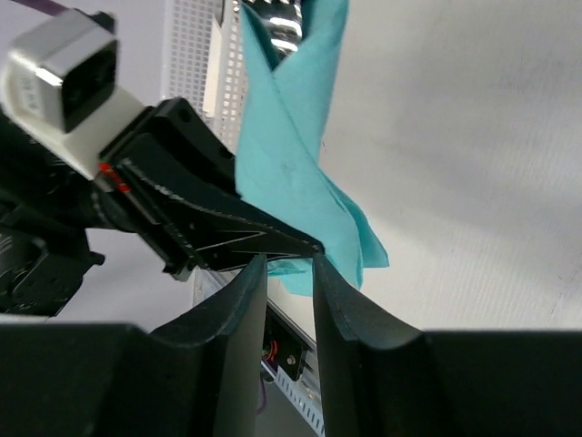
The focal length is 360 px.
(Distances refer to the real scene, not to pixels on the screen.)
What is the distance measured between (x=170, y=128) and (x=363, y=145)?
26.3cm

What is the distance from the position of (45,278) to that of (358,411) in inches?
10.76

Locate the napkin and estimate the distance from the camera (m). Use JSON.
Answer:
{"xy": [296, 156], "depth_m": 0.166}

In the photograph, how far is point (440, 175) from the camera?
0.34 m

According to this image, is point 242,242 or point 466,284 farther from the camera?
point 466,284

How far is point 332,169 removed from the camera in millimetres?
455

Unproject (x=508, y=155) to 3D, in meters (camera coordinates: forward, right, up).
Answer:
(0.289, 0.178, 0.056)

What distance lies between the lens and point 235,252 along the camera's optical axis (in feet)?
0.77

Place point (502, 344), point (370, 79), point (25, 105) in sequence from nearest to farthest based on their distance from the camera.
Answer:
point (502, 344)
point (25, 105)
point (370, 79)

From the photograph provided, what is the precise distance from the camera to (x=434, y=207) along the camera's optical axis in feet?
1.13

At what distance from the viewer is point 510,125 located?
28.6 centimetres

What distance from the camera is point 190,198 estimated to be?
0.635ft

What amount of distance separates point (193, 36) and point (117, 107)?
536 mm

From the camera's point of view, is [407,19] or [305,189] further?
[407,19]

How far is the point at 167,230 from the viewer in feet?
0.72

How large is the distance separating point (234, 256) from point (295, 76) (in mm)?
130

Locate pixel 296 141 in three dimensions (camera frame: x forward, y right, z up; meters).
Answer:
(0.159, 0.002, 0.037)

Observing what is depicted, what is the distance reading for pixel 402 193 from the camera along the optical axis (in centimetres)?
37.4
